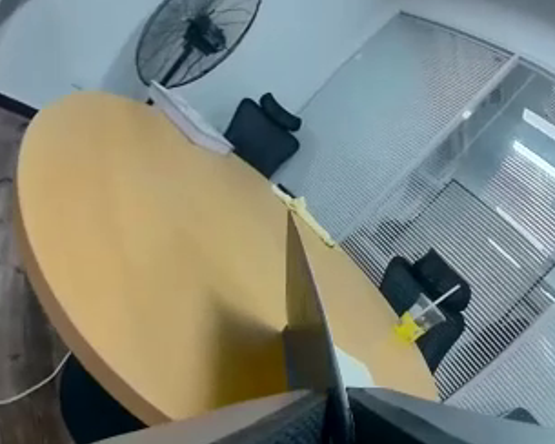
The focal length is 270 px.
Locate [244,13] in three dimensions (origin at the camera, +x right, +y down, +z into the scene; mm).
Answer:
(-232, -1214, 1444)

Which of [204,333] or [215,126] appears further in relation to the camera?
[215,126]

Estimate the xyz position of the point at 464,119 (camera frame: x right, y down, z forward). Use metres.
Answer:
(1.076, -0.646, 1.349)

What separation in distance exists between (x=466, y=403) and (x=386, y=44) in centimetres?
245.1

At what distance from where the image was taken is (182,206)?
400 millimetres

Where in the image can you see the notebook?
(302,306)

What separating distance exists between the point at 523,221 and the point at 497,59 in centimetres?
110.8

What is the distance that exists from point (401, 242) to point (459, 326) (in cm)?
55.8

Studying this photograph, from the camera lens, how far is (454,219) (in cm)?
126.6

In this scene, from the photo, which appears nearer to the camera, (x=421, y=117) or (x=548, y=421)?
(x=548, y=421)

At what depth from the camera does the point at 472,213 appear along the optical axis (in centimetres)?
121.2

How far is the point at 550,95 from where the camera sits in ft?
3.48

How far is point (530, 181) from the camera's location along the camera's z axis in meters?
1.06

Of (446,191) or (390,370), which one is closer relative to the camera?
(390,370)

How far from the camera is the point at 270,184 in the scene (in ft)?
3.29

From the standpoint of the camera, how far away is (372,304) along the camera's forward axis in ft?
2.30

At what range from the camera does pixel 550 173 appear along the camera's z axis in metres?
1.00

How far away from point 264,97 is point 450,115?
47.82 inches
